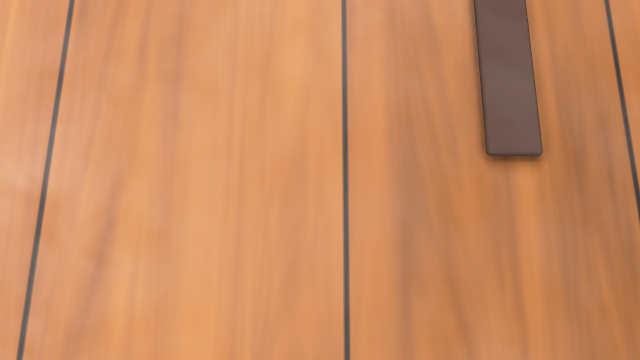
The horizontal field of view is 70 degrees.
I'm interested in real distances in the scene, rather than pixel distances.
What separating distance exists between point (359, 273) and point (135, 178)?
4.14 inches

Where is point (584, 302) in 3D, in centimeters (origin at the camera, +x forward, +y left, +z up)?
(19.0, -11.1, -5.1)

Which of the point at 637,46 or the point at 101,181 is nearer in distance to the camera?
the point at 101,181

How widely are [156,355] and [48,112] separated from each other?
11.7 cm

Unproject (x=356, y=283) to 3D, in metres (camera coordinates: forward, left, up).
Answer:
(0.189, -0.015, -0.043)

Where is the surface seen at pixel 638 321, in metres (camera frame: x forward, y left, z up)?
(0.189, -0.133, -0.059)

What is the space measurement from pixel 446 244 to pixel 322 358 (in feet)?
0.23

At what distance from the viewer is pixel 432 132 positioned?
206mm

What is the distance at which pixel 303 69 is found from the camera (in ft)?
0.69

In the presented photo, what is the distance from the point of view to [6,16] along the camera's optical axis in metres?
0.21

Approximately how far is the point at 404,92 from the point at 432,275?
8.3cm

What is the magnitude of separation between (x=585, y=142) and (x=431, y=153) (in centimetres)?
7.1

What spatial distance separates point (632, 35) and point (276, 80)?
17.4cm

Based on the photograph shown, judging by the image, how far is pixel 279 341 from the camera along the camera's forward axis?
183 millimetres

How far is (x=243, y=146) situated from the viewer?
202 millimetres

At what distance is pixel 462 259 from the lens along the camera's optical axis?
0.633 ft

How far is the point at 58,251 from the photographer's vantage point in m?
0.19

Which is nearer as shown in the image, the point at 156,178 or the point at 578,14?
the point at 156,178

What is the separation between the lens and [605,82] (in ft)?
0.70

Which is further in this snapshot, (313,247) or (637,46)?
(637,46)

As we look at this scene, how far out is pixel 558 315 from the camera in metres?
0.19
